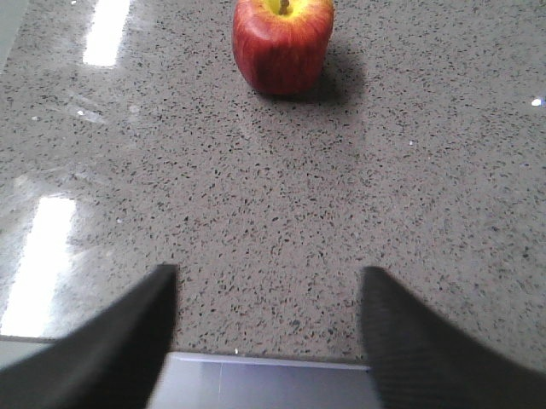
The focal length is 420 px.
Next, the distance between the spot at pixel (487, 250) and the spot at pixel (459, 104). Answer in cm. 11.1
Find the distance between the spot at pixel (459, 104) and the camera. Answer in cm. 31.2
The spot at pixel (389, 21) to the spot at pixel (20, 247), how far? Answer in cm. 31.2
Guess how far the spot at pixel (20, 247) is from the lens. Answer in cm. 25.5
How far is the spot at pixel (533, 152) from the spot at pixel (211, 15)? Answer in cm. 26.1
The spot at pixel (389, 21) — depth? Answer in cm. 34.4
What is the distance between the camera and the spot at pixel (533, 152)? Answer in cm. 29.7
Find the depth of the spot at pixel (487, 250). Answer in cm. 26.7
